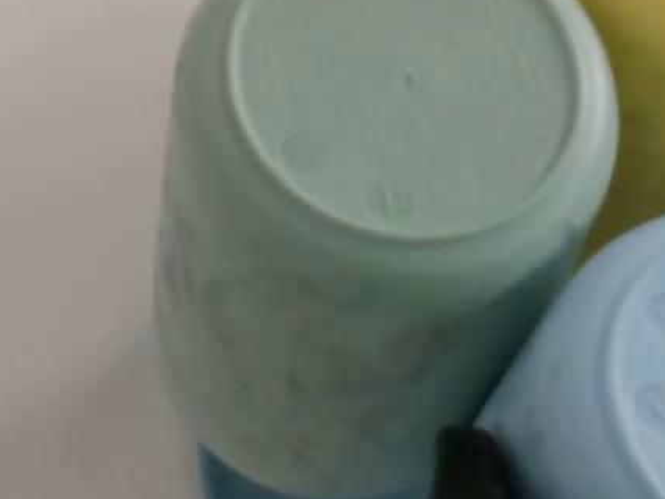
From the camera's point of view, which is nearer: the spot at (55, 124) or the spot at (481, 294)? The spot at (481, 294)
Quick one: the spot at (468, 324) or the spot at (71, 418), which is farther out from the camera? The spot at (71, 418)
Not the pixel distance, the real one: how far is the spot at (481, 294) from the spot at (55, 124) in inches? 8.7 inches
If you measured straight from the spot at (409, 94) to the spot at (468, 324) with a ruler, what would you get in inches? 1.3 inches
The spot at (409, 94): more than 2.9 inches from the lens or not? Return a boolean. True
